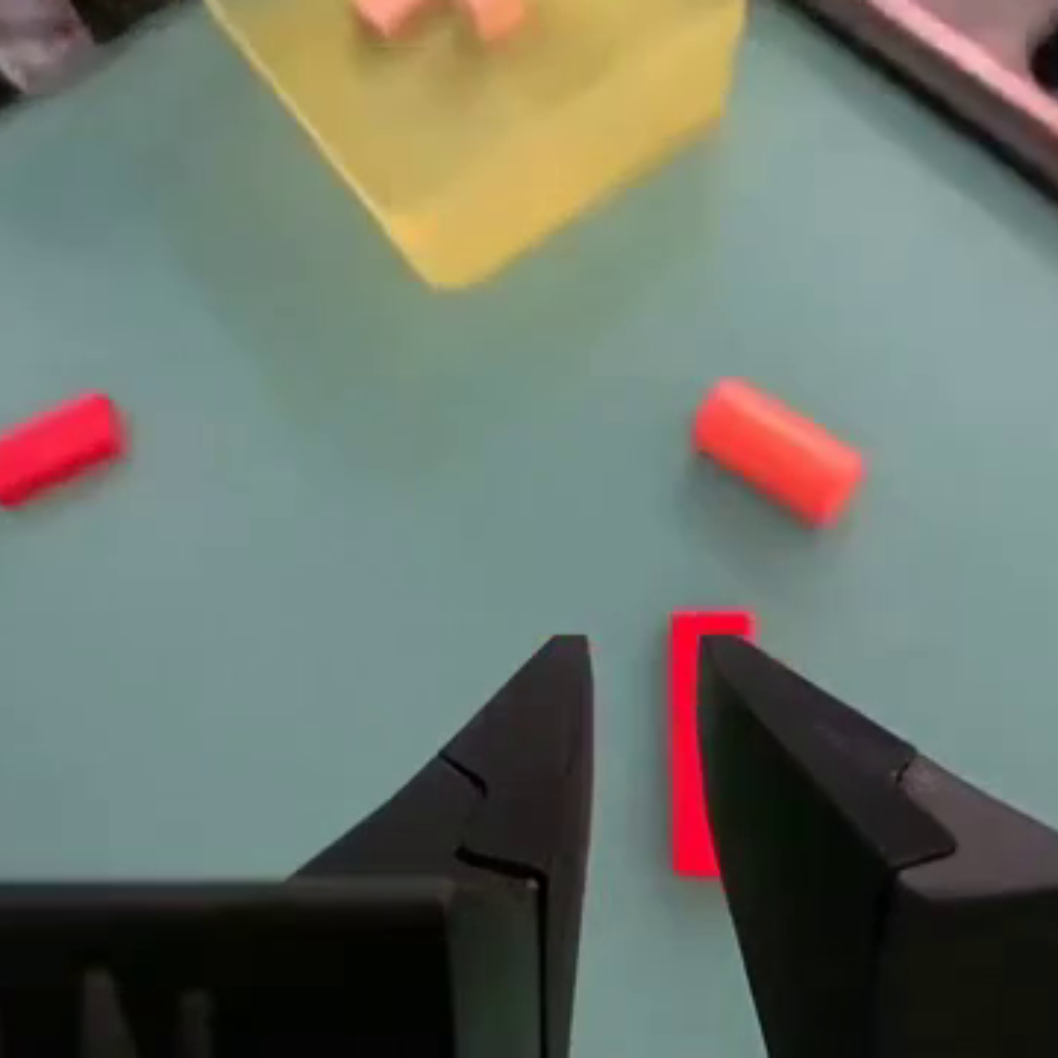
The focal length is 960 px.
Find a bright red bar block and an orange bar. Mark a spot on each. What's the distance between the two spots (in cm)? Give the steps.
Bright red bar block: pixel (39, 454), depth: about 42.5 cm
Orange bar: pixel (759, 439), depth: about 35.8 cm
Offset in the image plane: about 30.8 cm
Depth offset = 42.5 - 35.8 = 6.7 cm
Straight-line distance = sqrt(offset in the image plane^2 + depth offset^2) = sqrt(30.8^2 + 6.7^2) = 31.5 cm
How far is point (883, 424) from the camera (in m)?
0.378
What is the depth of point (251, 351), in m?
0.446
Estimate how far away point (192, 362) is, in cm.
44.9
